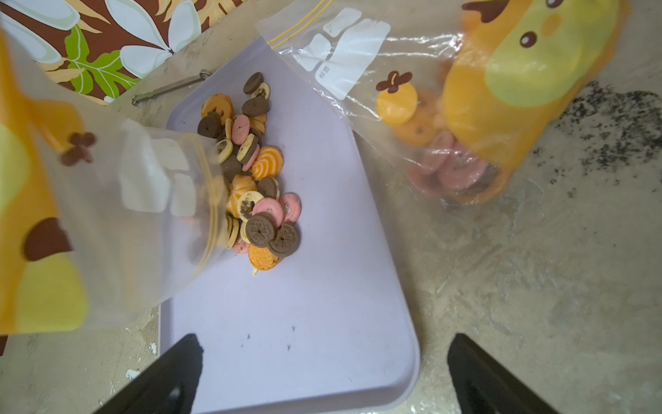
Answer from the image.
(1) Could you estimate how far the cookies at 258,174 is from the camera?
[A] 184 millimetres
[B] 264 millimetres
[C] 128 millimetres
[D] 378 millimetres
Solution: B
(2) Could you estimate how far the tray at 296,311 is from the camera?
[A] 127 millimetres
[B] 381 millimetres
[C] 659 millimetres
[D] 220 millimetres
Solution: D
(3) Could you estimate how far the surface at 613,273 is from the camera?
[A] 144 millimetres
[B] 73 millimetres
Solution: A
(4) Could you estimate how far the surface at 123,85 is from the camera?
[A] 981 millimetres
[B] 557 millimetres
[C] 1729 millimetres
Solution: B
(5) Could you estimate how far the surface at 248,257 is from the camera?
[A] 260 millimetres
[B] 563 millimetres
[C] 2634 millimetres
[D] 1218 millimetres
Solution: A
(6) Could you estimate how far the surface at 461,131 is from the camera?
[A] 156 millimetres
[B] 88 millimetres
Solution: A
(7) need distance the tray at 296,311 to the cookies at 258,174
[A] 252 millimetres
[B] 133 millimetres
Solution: B
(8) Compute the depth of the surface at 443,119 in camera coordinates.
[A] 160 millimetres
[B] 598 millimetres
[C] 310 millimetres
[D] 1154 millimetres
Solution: A
